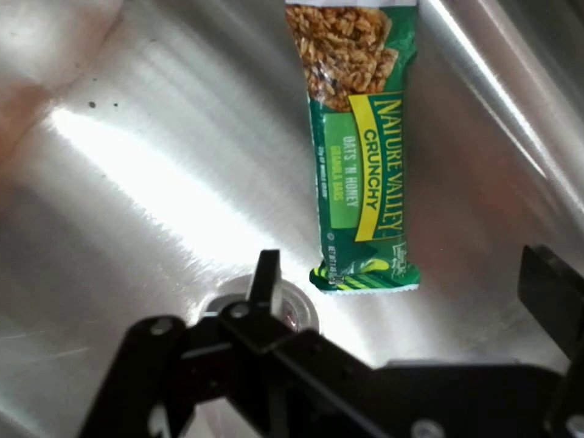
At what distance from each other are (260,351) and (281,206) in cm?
13.3

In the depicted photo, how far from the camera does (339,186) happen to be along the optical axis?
19.8 cm

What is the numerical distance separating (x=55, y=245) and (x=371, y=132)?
0.17 meters

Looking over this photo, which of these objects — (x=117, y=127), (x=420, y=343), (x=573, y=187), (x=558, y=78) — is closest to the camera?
(x=558, y=78)

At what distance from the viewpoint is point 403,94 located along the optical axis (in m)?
0.19

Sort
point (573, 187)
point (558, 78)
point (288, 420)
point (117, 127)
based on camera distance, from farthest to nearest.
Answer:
point (117, 127) > point (573, 187) > point (558, 78) > point (288, 420)

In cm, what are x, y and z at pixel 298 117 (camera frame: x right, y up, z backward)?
(0.3, 4.7, -20.6)

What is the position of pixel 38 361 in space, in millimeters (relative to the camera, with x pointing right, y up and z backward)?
(-145, -81, -264)

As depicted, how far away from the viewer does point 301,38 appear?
0.603 feet

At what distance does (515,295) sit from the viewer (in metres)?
0.22

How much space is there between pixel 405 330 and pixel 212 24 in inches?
7.13

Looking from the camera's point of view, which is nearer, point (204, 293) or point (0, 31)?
point (0, 31)

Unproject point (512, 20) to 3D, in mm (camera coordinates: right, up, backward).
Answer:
(83, 75, -162)

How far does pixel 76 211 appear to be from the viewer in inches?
9.09

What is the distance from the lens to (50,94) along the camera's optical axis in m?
0.21

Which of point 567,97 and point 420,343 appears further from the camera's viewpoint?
point 420,343

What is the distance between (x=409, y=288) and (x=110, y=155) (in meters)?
0.16

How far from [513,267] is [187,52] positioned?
0.608 feet

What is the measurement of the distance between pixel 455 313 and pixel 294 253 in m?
0.09

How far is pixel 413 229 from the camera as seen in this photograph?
8.54 inches

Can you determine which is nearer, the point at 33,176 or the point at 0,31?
the point at 0,31

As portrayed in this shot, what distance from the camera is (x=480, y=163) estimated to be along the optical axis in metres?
0.20

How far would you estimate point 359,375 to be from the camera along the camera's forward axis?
8.3 cm
